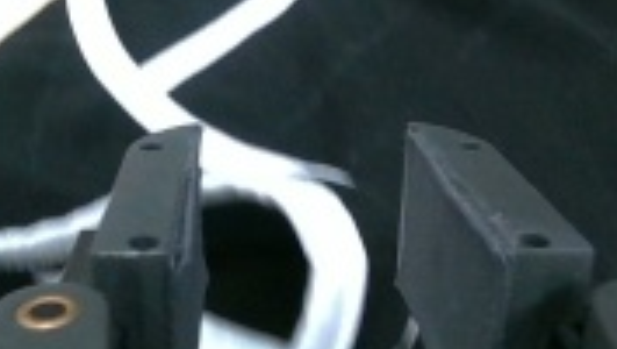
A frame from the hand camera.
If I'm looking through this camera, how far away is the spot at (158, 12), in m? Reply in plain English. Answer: The distance from the camera to the spot at (158, 12) is 0.226 m.
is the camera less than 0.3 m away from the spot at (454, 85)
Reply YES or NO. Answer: YES
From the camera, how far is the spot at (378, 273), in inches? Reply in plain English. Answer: The range from the camera to the spot at (378, 273) is 7.1 in.
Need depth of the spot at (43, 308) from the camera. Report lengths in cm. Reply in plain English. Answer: The depth of the spot at (43, 308) is 7.1 cm.
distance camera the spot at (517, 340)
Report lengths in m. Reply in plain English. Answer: The spot at (517, 340) has a depth from the camera of 0.080 m.
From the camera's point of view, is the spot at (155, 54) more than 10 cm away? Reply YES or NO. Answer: YES
